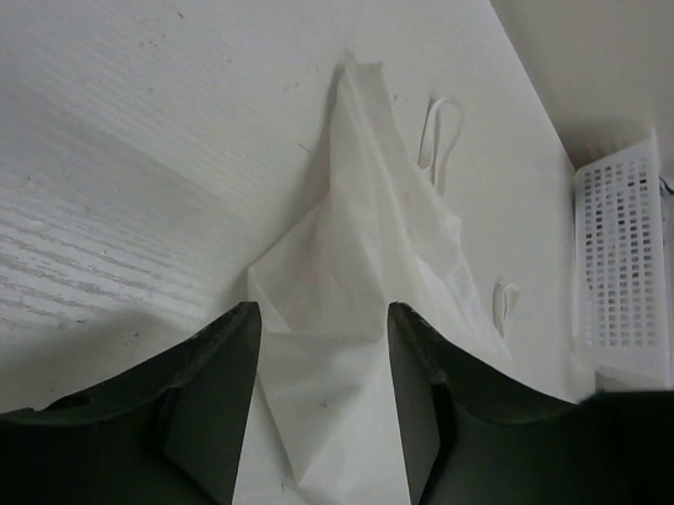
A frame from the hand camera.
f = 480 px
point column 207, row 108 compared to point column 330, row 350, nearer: Point column 207, row 108.
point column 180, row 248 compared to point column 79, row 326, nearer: Point column 79, row 326.
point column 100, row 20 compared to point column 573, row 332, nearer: Point column 100, row 20.
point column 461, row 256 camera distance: 35.1 cm.
